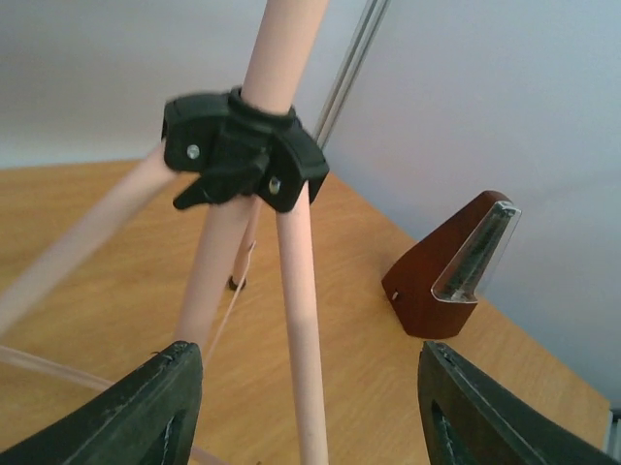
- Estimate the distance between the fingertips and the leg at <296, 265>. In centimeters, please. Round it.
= 6
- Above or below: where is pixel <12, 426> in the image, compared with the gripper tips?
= below
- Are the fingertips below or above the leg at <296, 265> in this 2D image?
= below
